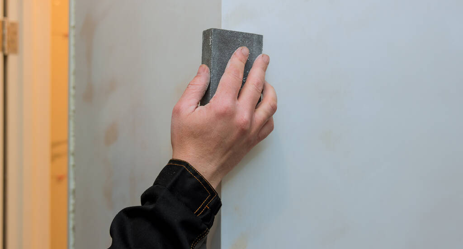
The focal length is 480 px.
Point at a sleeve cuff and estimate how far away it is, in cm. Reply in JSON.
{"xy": [190, 188], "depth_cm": 59.8}
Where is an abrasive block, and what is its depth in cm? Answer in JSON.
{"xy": [224, 53], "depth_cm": 63.9}
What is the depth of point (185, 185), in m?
0.598
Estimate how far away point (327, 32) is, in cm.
70.0
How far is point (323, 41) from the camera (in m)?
0.700
